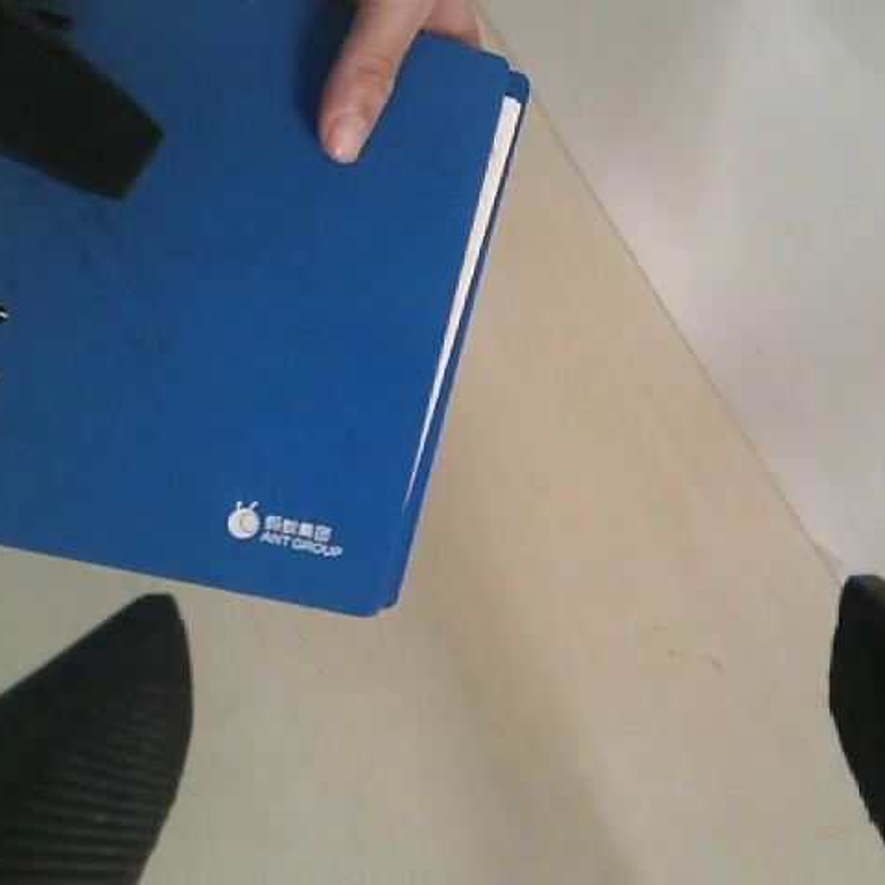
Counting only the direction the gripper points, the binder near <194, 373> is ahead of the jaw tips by 9cm.
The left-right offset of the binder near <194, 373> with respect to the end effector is 7cm to the left.
